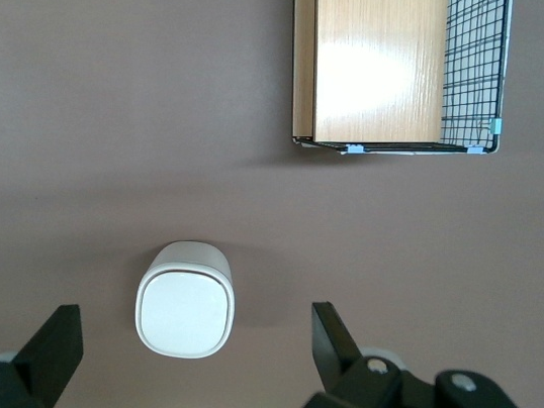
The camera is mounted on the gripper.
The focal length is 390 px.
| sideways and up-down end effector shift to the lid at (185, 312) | 0.045 m left, then 0.189 m down. |
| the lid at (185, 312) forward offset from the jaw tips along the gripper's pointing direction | 0.347 m. |
